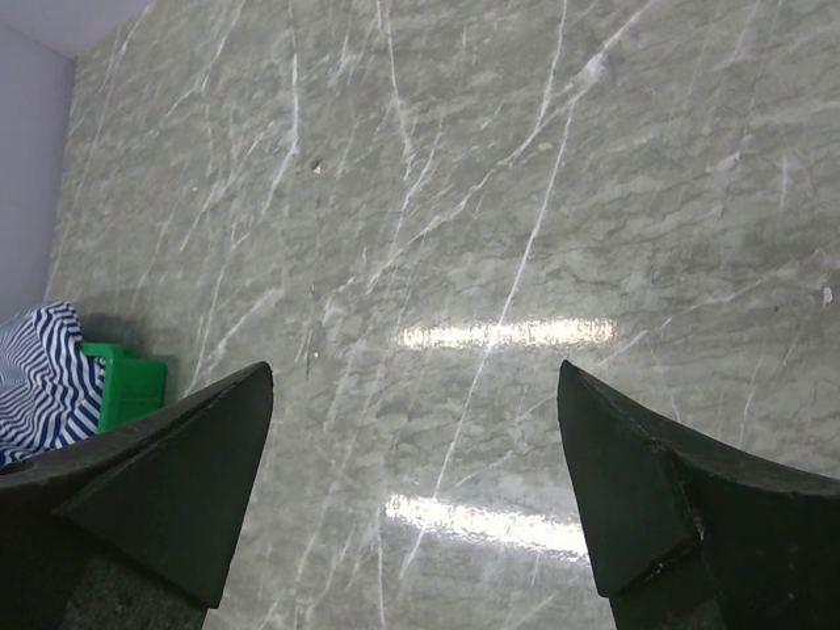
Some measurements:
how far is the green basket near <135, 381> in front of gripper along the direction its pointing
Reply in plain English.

Something like 0.175 meters.

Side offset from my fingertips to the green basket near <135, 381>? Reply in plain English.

Around 0.273 meters to the left.

